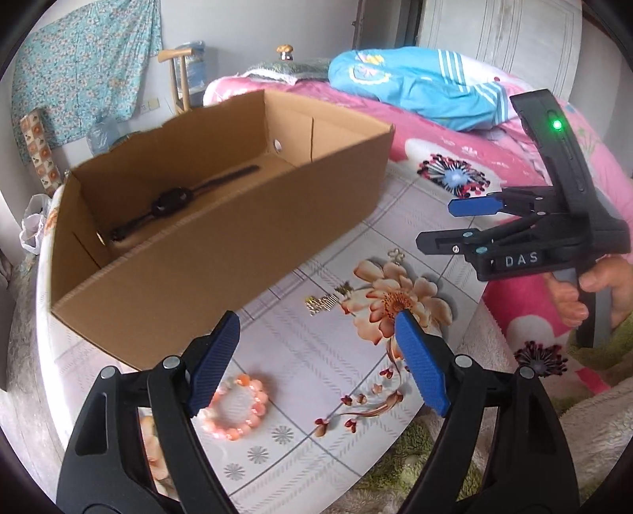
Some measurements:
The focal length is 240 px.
camera-to-pixel (406, 280) distance (mm)	232
closest to lens, pixel (343, 240) or pixel (360, 290)	pixel (360, 290)
sensor-to-pixel (425, 78) distance (mm)	516
direct distance pixel (360, 290)–pixel (343, 240) (mm)	63
